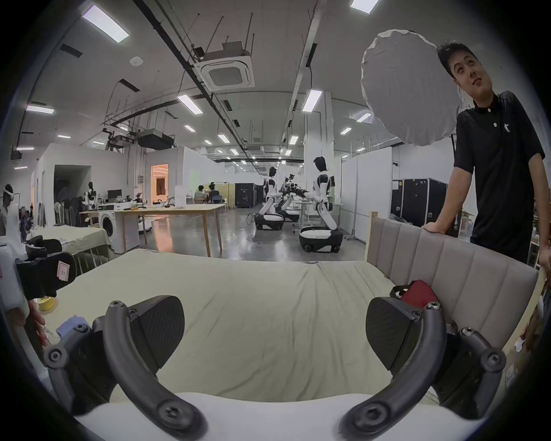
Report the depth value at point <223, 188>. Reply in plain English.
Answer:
Maybe 7.70 m.
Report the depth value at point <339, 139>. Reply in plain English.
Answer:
Maybe 8.15 m.
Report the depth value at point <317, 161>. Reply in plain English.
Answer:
Maybe 2.50 m.
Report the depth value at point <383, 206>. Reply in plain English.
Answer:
Maybe 2.32 m.
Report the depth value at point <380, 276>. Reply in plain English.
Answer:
Maybe 0.83 m.
